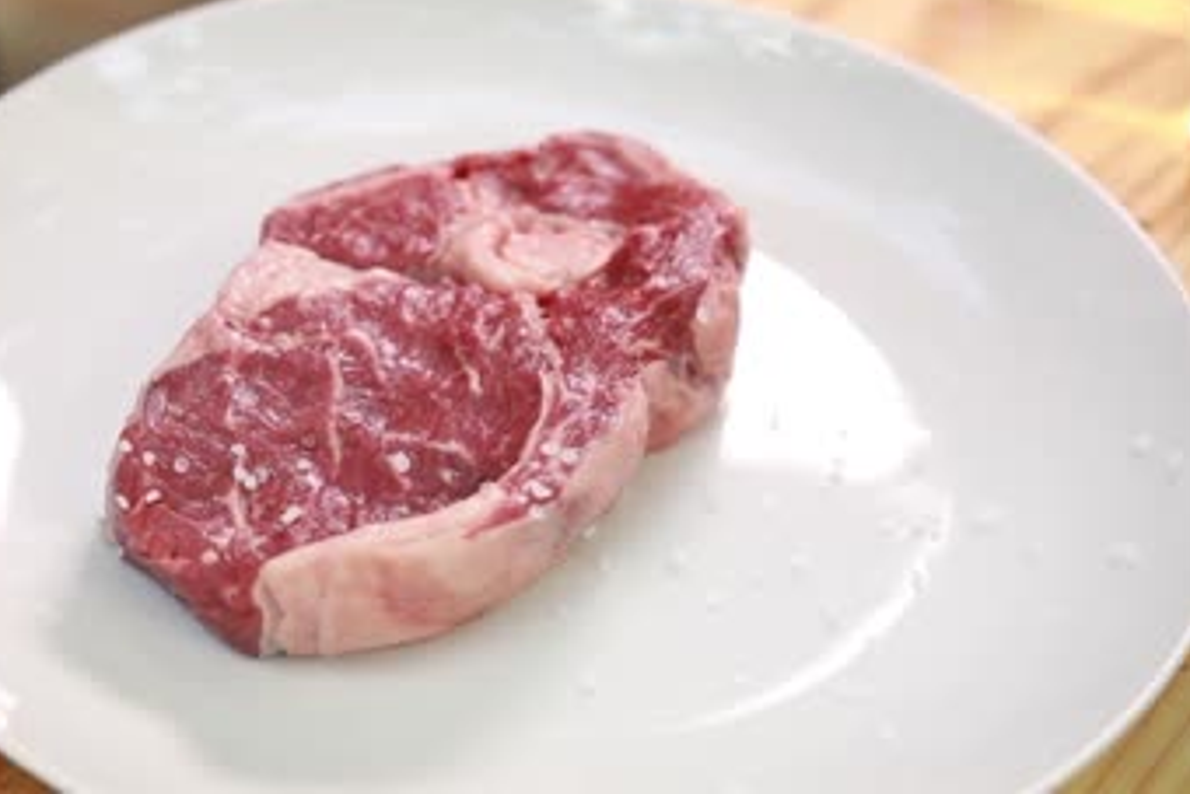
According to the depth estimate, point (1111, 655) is 52 cm from the camera.
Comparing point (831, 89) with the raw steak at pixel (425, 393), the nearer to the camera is the raw steak at pixel (425, 393).
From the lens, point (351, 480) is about 55 cm away.
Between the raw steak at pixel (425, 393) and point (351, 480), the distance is 3 cm.
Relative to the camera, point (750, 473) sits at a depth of 57 cm.
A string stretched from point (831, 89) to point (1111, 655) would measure 18 cm.
